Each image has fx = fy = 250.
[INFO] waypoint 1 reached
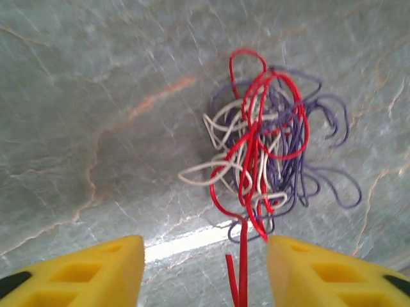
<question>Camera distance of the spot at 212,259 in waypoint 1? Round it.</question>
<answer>18 cm</answer>
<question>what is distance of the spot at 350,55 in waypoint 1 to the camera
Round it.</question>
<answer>22 cm</answer>
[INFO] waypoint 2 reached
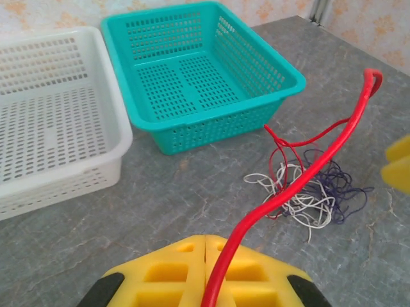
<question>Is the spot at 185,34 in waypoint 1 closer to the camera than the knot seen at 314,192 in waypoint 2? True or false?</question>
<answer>True</answer>
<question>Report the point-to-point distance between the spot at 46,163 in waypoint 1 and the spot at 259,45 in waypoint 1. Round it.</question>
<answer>17 cm</answer>
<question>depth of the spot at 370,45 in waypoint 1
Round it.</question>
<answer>23 cm</answer>
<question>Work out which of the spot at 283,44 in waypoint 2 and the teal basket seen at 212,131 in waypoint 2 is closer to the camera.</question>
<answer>The teal basket seen at 212,131 in waypoint 2</answer>
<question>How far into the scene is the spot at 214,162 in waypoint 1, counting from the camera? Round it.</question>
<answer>17 cm</answer>
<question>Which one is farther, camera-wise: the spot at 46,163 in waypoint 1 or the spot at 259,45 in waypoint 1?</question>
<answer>The spot at 259,45 in waypoint 1</answer>
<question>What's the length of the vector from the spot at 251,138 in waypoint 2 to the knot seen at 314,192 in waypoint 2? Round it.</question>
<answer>13 cm</answer>
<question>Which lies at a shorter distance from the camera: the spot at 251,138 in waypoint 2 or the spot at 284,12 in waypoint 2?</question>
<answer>The spot at 251,138 in waypoint 2</answer>
